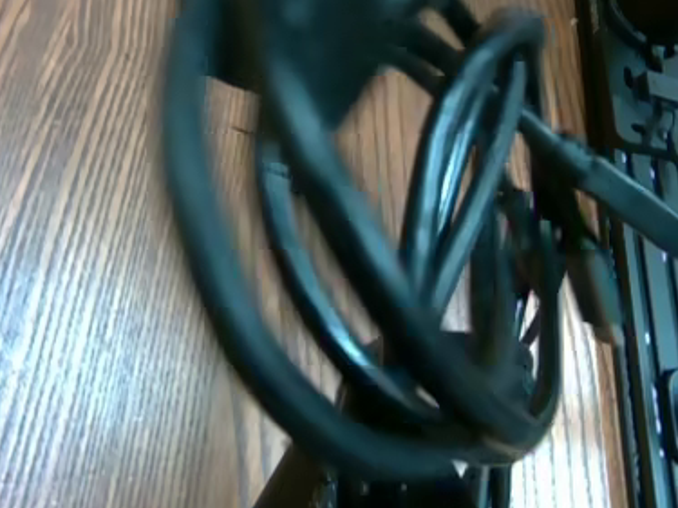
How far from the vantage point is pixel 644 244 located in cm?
31.6

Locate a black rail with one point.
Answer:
(646,353)

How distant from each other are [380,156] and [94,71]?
14.3 centimetres

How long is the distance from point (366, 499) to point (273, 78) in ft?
0.162

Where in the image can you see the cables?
[431,409]

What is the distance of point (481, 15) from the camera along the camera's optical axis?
359mm

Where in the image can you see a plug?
(649, 219)

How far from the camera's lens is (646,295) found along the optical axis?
0.309m

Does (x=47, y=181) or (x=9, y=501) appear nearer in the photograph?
(x=9, y=501)

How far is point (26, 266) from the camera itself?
9.73 inches

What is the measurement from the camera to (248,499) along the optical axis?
245mm

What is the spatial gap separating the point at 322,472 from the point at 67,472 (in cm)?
19.7

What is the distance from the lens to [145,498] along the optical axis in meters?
0.235

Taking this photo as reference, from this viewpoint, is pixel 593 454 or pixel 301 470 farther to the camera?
pixel 593 454

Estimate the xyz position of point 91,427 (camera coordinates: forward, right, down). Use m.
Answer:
(0.237, -0.095, 0.067)

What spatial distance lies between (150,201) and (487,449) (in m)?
0.226

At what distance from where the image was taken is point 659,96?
0.334 metres

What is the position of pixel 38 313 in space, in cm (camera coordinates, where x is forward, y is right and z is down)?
(24.4, -11.9, 2.4)

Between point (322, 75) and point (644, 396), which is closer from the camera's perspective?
point (322, 75)

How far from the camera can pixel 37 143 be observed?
0.263 m
